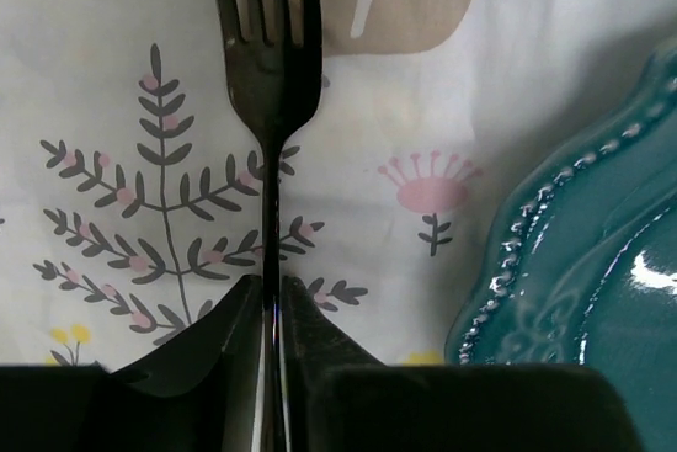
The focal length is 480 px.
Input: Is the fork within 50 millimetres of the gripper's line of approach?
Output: No
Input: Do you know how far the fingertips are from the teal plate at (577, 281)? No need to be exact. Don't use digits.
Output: Eighty-four millimetres
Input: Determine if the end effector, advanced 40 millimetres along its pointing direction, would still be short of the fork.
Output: No
